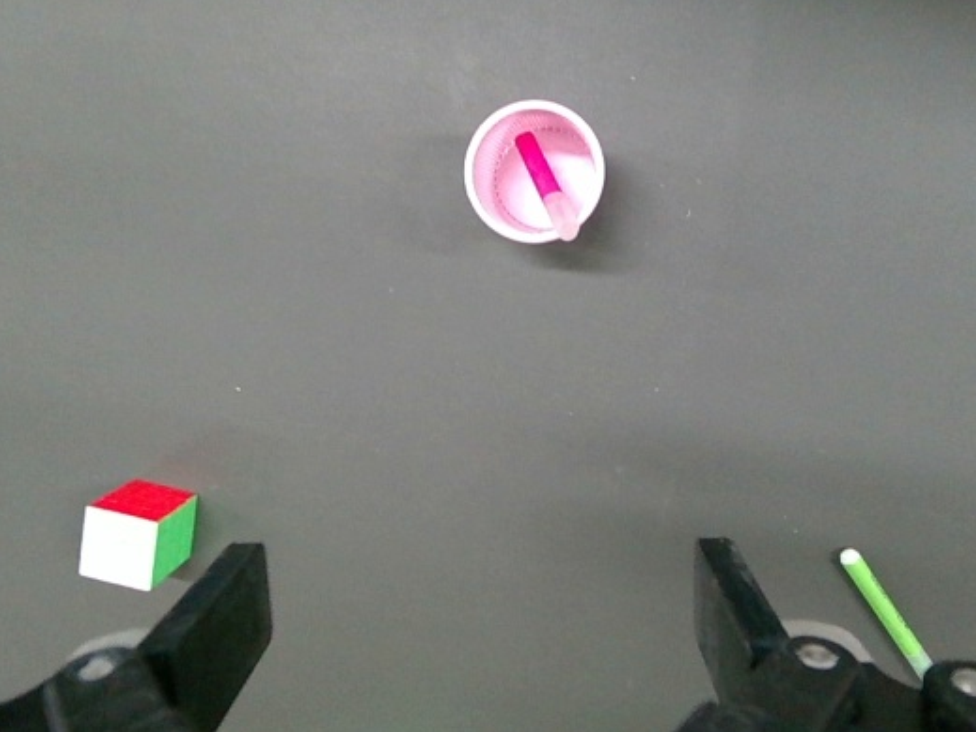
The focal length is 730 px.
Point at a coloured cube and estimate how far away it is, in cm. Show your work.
Location: (138, 531)
Edges: (130, 586), (145, 480)
Span in the image = sqrt((145 - 130)^2 + (586 - 480)^2) = 107 px
Physical span: about 8.7 cm
Depth = focal length * physical span / span in the image = 730 * 8.7 / 107 = 59.4 cm
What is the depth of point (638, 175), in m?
0.554
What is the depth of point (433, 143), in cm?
56.6
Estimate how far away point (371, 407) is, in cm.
59.9
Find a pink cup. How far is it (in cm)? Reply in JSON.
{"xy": [551, 117], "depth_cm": 48.8}
